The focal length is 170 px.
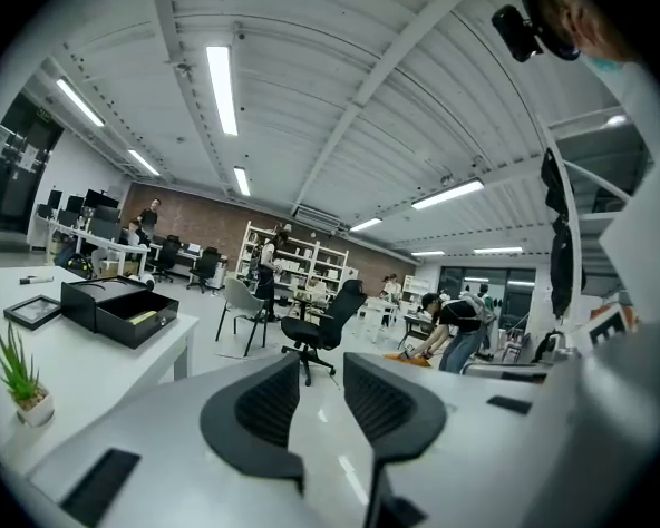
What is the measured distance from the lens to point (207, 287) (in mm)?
3970

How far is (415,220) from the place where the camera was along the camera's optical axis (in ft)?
13.129

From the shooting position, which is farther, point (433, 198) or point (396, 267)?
point (396, 267)

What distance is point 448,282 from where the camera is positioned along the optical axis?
187.15 inches

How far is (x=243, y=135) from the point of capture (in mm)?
2262

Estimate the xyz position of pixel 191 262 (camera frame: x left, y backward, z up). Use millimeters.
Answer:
(4043, -4076, 83)

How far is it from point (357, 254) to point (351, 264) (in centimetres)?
37.4

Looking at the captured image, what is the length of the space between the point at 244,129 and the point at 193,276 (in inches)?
153.87

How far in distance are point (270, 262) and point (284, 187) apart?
2.429m

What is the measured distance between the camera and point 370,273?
5.376 m

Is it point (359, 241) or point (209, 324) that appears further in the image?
point (359, 241)

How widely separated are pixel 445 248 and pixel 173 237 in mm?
7871

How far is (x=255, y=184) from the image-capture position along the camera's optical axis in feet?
13.353

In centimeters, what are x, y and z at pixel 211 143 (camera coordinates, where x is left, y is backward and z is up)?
(225.8, -244.3, 236.8)

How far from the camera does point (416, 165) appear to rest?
225.3 centimetres

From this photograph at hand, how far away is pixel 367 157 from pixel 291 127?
48.47 inches

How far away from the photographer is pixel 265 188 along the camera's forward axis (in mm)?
4268

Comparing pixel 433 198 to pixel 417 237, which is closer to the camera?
pixel 433 198

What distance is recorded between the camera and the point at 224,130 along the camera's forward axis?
1.648 meters

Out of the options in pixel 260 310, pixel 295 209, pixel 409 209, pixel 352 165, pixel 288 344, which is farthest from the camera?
pixel 295 209

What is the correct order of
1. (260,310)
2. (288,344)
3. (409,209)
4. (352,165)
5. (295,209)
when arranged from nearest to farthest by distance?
(260,310), (288,344), (352,165), (409,209), (295,209)

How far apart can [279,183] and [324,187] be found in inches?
46.23

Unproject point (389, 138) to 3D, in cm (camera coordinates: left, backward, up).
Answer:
(-80.1, -191.3, 168.2)
